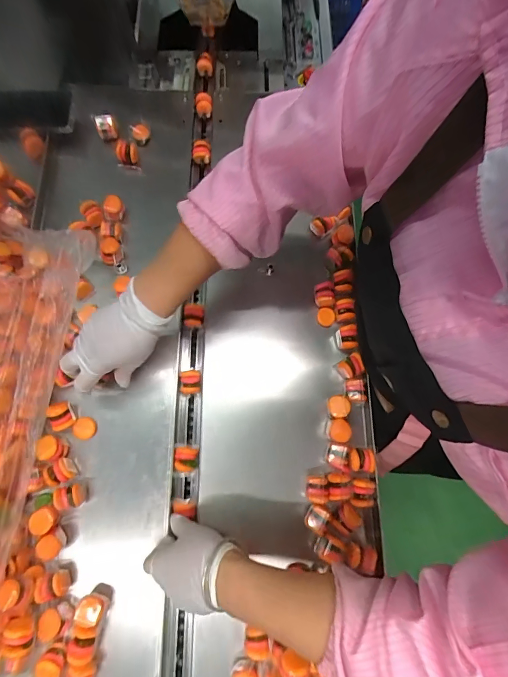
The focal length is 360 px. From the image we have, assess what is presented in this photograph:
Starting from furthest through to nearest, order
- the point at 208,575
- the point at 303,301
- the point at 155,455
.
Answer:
the point at 303,301 > the point at 155,455 > the point at 208,575

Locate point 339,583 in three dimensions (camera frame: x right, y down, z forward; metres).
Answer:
(0.077, 0.222, 0.329)

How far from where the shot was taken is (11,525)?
1.376 feet

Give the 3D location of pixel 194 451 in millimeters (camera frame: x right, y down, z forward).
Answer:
(-80, 152, 488)

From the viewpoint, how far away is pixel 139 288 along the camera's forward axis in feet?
1.31

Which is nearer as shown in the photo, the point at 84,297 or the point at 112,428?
the point at 112,428

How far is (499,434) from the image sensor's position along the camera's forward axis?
0.775 feet

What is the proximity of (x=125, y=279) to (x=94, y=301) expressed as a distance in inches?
3.20

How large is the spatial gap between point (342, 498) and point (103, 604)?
307mm

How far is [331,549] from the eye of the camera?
436 millimetres

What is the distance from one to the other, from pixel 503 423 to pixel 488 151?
0.538 ft

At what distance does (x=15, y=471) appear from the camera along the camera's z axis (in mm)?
429

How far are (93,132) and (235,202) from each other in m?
0.46

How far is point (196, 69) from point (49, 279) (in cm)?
50.6

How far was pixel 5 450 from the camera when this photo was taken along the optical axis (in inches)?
16.80

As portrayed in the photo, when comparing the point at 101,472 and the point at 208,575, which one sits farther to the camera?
the point at 101,472

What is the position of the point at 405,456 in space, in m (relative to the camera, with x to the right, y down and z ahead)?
(0.205, 0.160, 0.491)

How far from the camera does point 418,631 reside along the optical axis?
0.879ft

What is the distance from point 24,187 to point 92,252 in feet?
0.54

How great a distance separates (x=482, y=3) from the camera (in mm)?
187

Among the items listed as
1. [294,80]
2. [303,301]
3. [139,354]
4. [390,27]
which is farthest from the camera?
[294,80]

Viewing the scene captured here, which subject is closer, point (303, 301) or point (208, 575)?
point (208, 575)

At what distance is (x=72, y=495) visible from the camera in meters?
0.45
